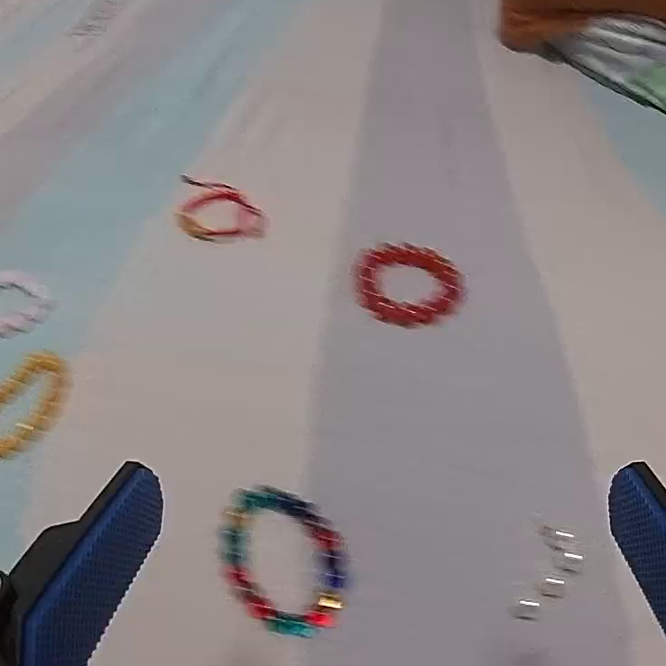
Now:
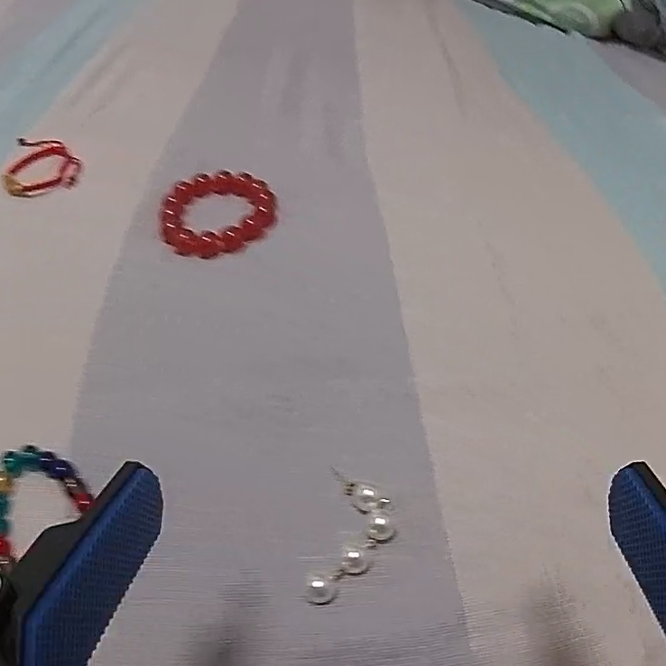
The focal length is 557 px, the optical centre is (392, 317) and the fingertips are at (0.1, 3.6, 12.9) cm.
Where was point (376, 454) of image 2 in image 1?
[563, 504]
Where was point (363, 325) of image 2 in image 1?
[546, 397]
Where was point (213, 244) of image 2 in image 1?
[411, 314]
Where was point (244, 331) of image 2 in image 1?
[450, 396]
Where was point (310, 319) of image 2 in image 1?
[504, 390]
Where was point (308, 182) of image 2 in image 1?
[483, 261]
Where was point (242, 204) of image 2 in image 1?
[429, 278]
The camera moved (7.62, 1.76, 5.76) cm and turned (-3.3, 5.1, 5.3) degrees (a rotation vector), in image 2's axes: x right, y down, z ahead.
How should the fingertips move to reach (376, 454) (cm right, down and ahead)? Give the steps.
In image 1: (563, 504)
Lens distortion: too large to triangulate
Estimated depth ≈ 21.3 cm
Right of the camera ≈ -0.6 cm
Down from the camera ≈ 5.4 cm
From the fingertips = (right, down, depth) − fingertips = (-0.6, 5.4, 21.3) − (0.1, 3.6, 12.9) = (-0.7, 1.8, 8.4) cm
Between the fingers? no
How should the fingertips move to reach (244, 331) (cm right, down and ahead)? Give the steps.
In image 1: (450, 396)
Lens distortion: small
With the camera's turn undone = (450, 396) rotated by (3.3, -5.1, -5.3) degrees = (406, 360)
Parallax in x = 406 − 244 = 162 px
Pixels from centre = 406 − 392 = 14 px
Depth = (focal length × move right − pixels from centre × move ahead) / parallax = (557 × 7.62 − 14 × 5.76) / 162 = (4244.34 − 80.64) / 162 = 4163.7 / 162 = 25.7 cm
Right of the camera ≈ -7.0 cm
Down from the camera ≈ 0.7 cm
From the fingertips = (right, down, depth) − fingertips = (-7.0, 0.7, 25.7) − (0.1, 3.6, 12.9) = (-7.1, -2.9, 12.8) cm
Between the fingers? no
